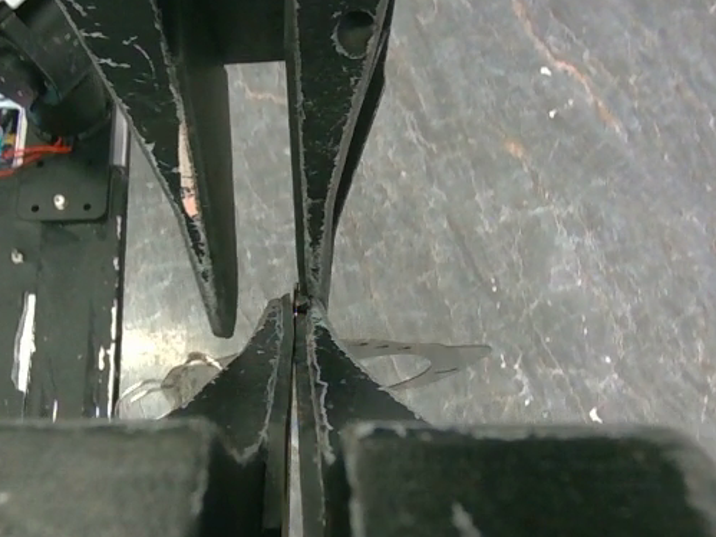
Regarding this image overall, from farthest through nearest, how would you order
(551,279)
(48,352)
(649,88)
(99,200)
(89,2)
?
1. (649,88)
2. (551,279)
3. (99,200)
4. (48,352)
5. (89,2)

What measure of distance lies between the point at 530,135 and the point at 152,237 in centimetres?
34.0

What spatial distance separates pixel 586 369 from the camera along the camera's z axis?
49.5 centimetres

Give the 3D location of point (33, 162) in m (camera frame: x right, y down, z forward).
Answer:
(-0.260, -0.084, 0.472)

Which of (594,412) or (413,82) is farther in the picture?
(413,82)

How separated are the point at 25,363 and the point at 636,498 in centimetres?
47.2

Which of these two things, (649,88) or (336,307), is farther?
(649,88)

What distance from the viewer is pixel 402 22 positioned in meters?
0.588

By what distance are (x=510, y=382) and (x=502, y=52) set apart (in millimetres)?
311

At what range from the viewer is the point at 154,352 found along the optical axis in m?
0.448

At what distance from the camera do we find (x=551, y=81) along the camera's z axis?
0.588 metres

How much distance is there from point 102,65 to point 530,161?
0.484 m

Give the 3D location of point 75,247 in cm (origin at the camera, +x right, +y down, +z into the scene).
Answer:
(-21.9, -1.6, 46.2)

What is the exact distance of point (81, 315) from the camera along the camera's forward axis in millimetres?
446

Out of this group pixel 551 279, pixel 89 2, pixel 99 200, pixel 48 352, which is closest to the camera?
pixel 89 2

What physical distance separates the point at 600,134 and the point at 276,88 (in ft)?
0.969

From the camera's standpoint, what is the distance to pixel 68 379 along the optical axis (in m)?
0.430

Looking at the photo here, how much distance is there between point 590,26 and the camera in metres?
0.619

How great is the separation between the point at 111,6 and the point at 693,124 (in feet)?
1.996

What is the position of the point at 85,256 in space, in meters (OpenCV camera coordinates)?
(-0.211, -0.009, 0.461)

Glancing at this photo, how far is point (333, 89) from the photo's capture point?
123 millimetres

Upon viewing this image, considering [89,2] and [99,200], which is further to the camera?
[99,200]

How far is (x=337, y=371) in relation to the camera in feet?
0.324
